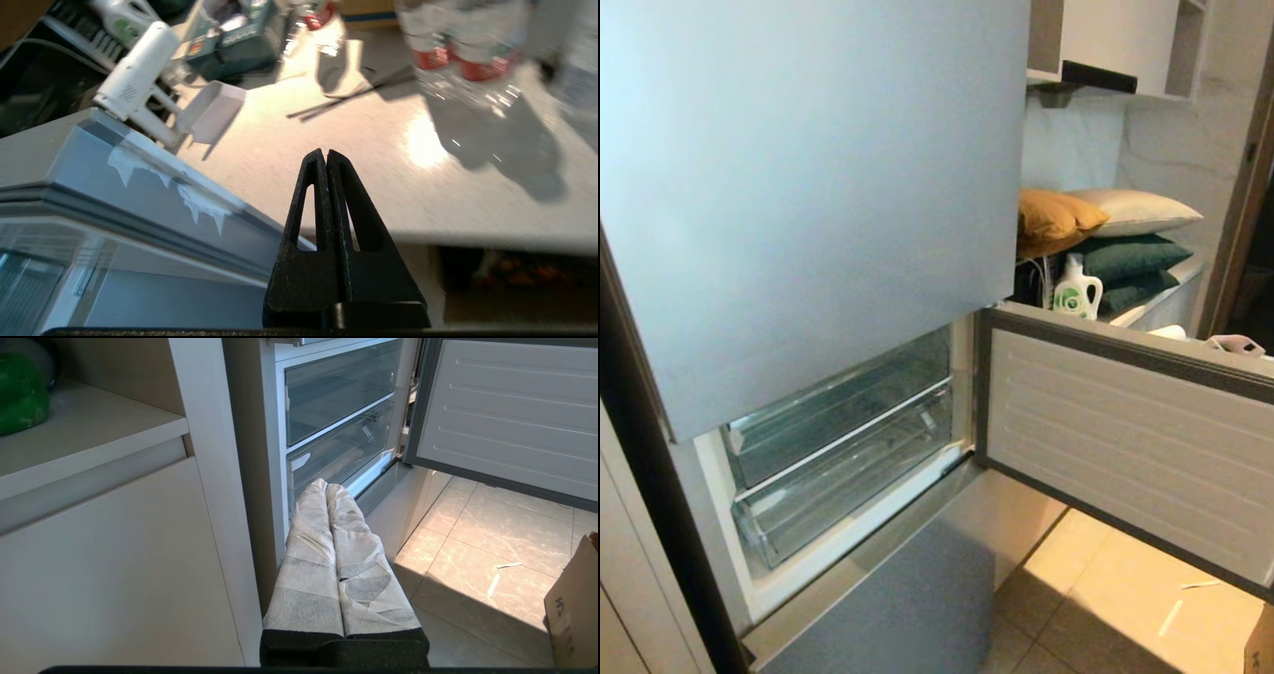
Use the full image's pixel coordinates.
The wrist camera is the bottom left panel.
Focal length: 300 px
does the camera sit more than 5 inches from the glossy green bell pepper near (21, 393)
Yes.
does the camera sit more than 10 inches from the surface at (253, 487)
Yes.
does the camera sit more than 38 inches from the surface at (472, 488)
Yes.
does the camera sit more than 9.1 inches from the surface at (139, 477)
Yes.
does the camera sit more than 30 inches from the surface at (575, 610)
Yes.
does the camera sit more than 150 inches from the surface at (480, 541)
No.
